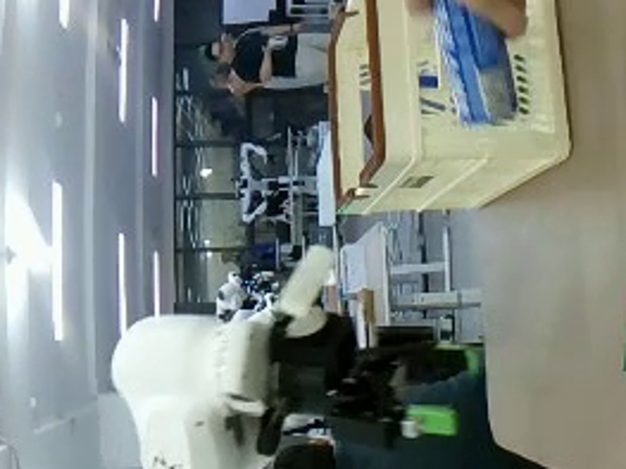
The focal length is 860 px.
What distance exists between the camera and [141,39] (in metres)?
5.21

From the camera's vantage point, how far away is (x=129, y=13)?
5.21m

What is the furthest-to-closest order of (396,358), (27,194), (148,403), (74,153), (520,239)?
(74,153), (27,194), (520,239), (148,403), (396,358)

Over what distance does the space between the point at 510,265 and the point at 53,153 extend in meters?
3.78

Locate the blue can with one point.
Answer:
(472, 58)

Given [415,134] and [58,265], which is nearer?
[415,134]

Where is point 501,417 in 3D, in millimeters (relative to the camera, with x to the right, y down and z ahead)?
(258, 255, 1152)

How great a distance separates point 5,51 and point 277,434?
365.5 cm

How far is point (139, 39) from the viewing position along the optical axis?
5.21m

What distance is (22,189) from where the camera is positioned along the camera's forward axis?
13.363 ft

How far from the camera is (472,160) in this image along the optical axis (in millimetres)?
868

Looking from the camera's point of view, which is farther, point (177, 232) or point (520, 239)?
point (177, 232)

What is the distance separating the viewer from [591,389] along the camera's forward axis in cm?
81.8

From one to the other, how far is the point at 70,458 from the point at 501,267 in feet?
12.62

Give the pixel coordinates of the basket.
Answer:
(472, 148)

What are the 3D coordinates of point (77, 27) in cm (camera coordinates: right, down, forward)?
(-139.3, -120.1, 481.1)

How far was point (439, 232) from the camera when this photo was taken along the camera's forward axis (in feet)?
14.75

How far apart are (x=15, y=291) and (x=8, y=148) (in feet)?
2.23

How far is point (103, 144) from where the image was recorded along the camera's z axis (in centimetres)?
506.2
